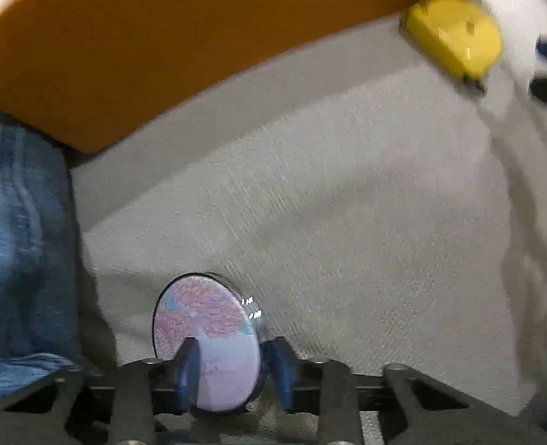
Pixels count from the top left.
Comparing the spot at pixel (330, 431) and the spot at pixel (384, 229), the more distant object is the spot at pixel (384, 229).
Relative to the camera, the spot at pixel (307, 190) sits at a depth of 161 mm.
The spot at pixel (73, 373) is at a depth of 79 mm.
